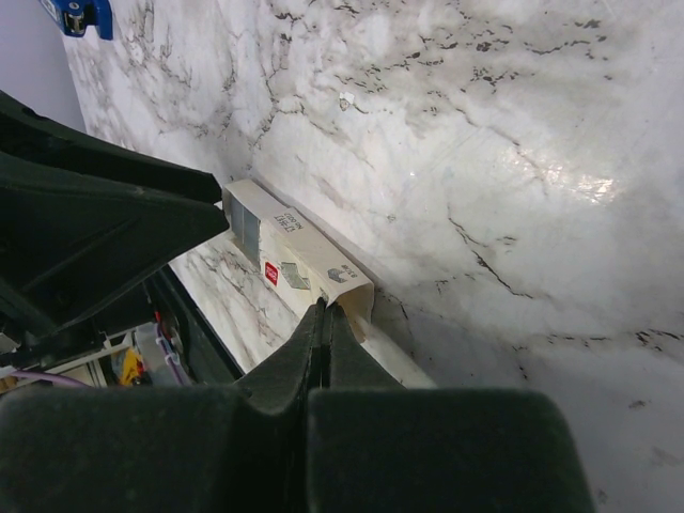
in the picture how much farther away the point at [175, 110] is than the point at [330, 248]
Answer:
approximately 0.105 m
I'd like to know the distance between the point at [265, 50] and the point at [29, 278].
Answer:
approximately 0.123 m
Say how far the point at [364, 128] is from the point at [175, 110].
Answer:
approximately 0.181 m
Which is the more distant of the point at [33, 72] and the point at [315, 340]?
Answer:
the point at [33, 72]
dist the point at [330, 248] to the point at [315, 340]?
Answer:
approximately 0.051 m
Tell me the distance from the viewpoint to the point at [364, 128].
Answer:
approximately 0.126 m
